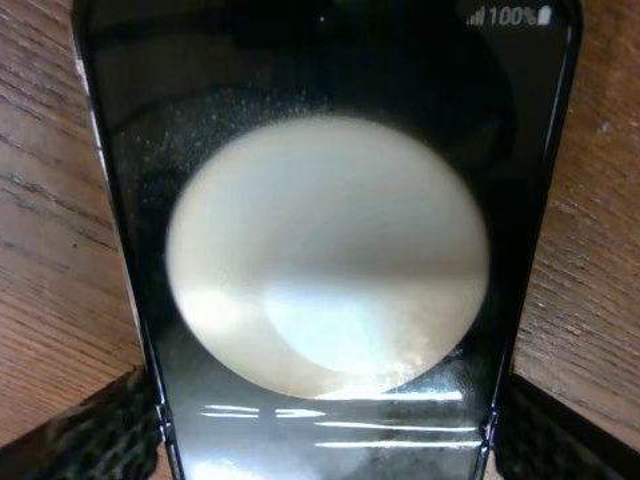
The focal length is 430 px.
* **distance camera to the point at [282, 374]:** 3 inches
* **line length the point at [179, 384] to the point at [323, 383]:** 1 inch
* **depth to the point at [179, 384]:** 3 inches
* **the point at [291, 383] z-depth:** 3 inches
* **the point at [226, 320] observed depth:** 3 inches
